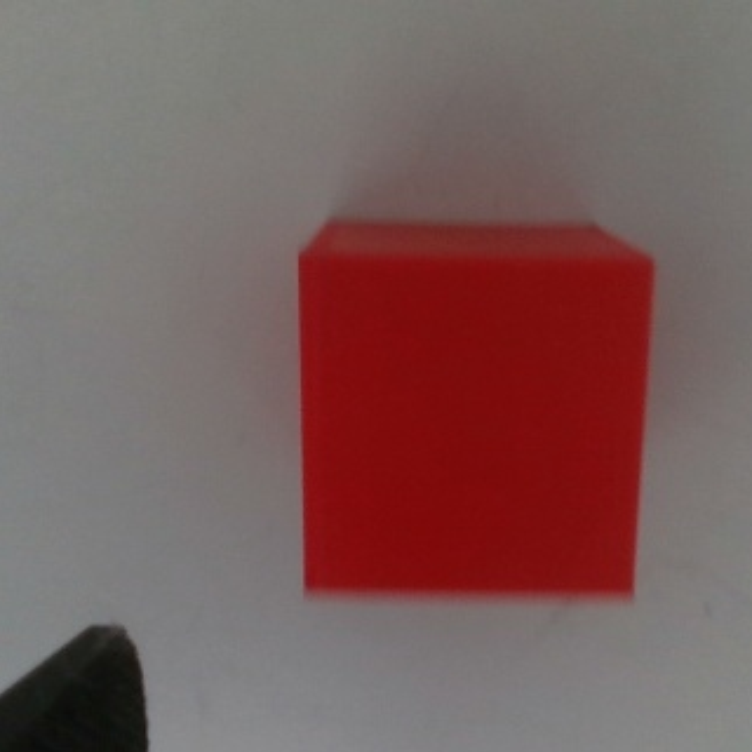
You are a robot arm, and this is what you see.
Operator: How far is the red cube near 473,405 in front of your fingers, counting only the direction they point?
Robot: 3.9 centimetres
